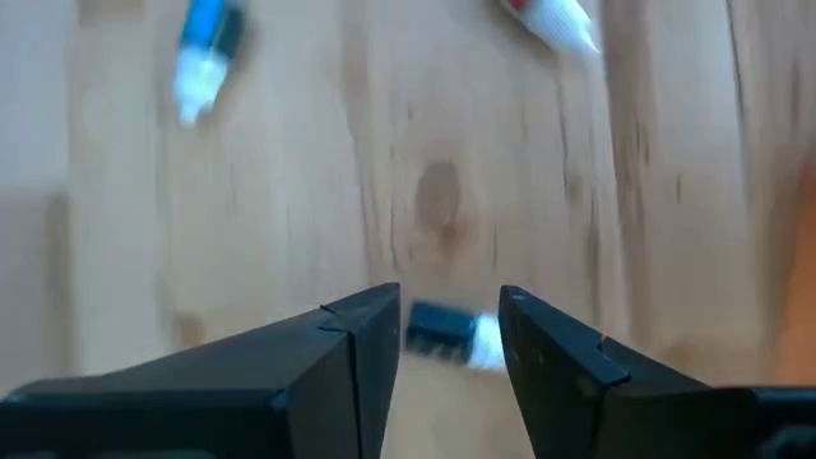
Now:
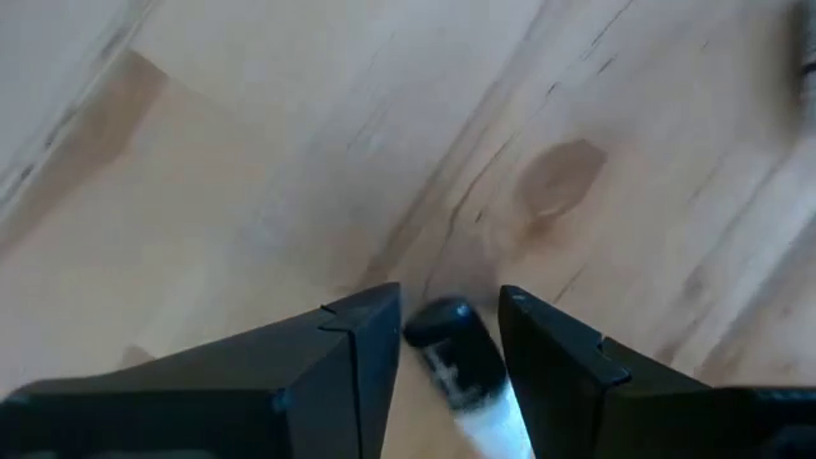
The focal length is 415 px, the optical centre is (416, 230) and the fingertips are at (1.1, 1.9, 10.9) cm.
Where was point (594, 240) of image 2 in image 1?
[489, 215]
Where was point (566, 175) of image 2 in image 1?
[440, 189]
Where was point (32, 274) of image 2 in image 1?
out of view
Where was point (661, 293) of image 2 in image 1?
[556, 208]
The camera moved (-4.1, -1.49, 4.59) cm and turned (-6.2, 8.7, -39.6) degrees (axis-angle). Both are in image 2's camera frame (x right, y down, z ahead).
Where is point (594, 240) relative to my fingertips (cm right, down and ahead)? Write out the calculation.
Match in image 1: (489, 215)
Lens distortion: small
Without the rotation = (489, 215) rotated by (6.2, -8.7, 39.6) degrees = (438, 203)
Shift in x = 438 - 594 = -156 px
Pixels from centre = 438 - 416 = 22 px
Depth = (focal length * move right - pixels from centre * move ahead) / shift = (415 * (-4.1) - 22 * 4.59) / (-156) = (-1701.5 - 100.98) / (-156) = -1802.48 / (-156) = 11.6 cm
Right of the camera = (x - centre x) * depth / focal length = (594 - 416) * 11.6 / 415 = 5.0 cm
Down from the camera = (y - centre y) * depth / focal length = (240 - 230) * 11.6 / 415 = 0.3 cm
From the fingertips = (right, down, depth) - fingertips = (5.0, 0.3, 11.6) - (1.1, 1.9, 10.9) = (3.9, -1.6, 0.7) cm
Would the fingertips close on that exact spot? maybe
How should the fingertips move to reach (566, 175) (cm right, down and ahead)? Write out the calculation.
Match in image 1: (440, 189)
Lens distortion: small
Without the rotation = (440, 189) rotated by (6.2, -8.7, 39.6) degrees = (418, 151)
Shift in x = 418 - 566 = -148 px
Pixels from centre = 418 - 416 = 2 px
Depth = (focal length * move right - pixels from centre * move ahead) / shift = (415 * (-4.1) - 2 * 4.59) / (-148) = (-1701.5 - 9.18) / (-148) = -1710.68 / (-148) = 11.6 cm
Right of the camera = (x - centre x) * depth / focal length = (566 - 416) * 11.6 / 415 = 4.2 cm
Down from the camera = (y - centre y) * depth / focal length = (175 - 230) * 11.6 / 415 = -1.5 cm
From the fingertips = (right, down, depth) - fingertips = (4.2, -1.5, 11.6) - (1.1, 1.9, 10.9) = (3.1, -3.4, 0.7) cm
Would the fingertips close on that exact spot? no
